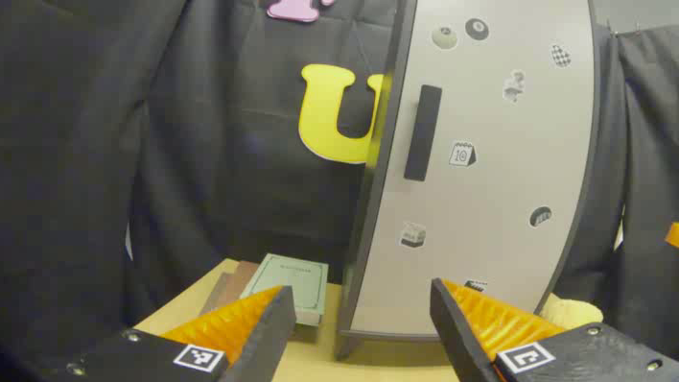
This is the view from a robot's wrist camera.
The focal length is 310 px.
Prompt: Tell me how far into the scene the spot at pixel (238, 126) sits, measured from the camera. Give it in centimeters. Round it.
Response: 100 cm

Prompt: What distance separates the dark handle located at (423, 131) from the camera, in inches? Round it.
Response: 18 in

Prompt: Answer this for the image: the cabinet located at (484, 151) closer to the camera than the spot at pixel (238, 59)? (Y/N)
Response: Y

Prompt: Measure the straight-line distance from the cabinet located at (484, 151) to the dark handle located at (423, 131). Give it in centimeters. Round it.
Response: 12 cm

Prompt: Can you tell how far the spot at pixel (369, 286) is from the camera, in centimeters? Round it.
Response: 53 cm

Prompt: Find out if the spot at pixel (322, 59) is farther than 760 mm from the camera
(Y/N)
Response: Y

